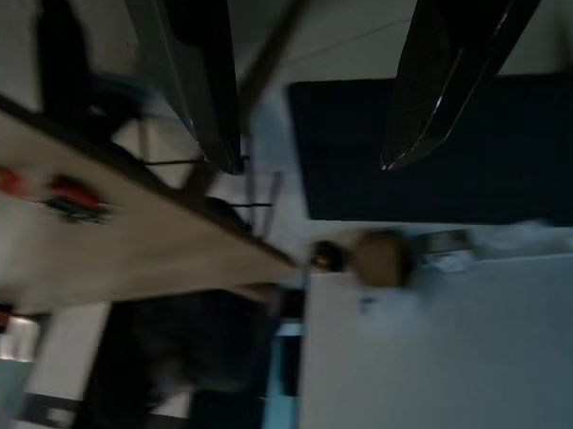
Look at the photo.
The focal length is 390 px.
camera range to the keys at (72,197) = 19 in.
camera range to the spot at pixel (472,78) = 3 in.
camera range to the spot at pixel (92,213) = 21 in.
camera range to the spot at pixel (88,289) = 37 in.
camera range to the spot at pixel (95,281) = 36 in.
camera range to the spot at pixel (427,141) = 3 in.
